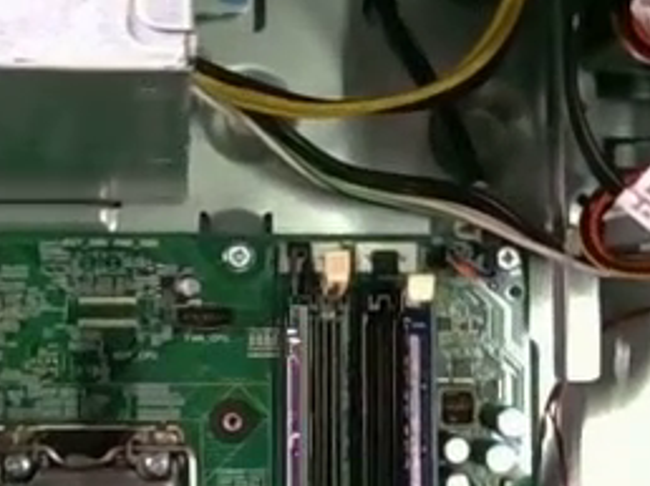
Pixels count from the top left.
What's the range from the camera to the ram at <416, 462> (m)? roughly 0.250 m
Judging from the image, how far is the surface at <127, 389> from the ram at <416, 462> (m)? roughly 0.077 m
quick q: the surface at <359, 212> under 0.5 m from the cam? yes
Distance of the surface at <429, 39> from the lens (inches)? roughly 11.3 in
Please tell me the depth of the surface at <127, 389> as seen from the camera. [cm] roughly 25.8 cm
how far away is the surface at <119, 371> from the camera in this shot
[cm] roughly 25.8 cm
